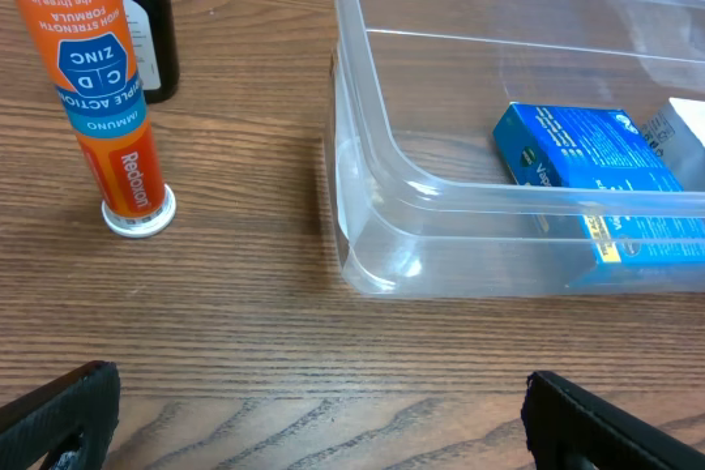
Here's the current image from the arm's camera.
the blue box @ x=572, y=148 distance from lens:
236 millimetres.
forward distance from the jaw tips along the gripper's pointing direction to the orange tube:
60 millimetres.
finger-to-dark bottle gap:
209 millimetres.
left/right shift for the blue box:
141 millimetres to the right.
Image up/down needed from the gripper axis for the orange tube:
Up.
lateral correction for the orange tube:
Left.
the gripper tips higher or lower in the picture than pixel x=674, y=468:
Higher.
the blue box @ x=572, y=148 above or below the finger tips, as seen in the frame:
Above.
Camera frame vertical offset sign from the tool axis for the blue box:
Up.
